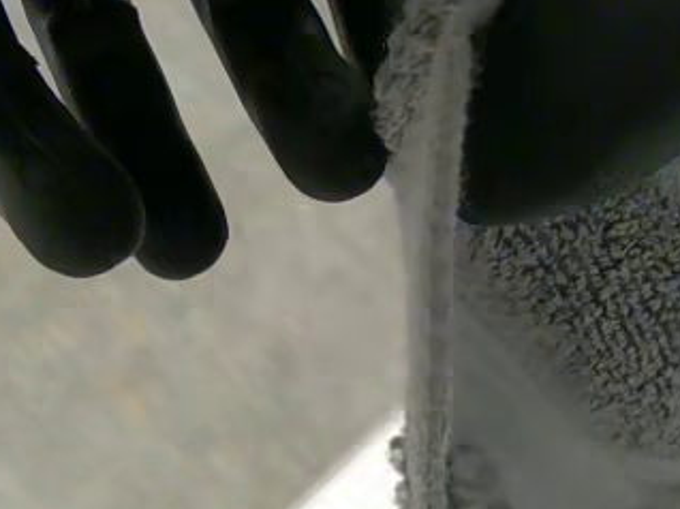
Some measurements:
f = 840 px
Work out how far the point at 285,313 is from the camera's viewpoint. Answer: 650 millimeters
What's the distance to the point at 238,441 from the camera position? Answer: 648 millimeters
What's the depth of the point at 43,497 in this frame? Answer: 608 millimeters
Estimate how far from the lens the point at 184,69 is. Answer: 609 millimeters
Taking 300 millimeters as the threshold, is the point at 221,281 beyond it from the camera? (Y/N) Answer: Y
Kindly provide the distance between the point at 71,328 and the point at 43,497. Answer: 129 millimeters
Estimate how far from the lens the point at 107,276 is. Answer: 606 millimeters
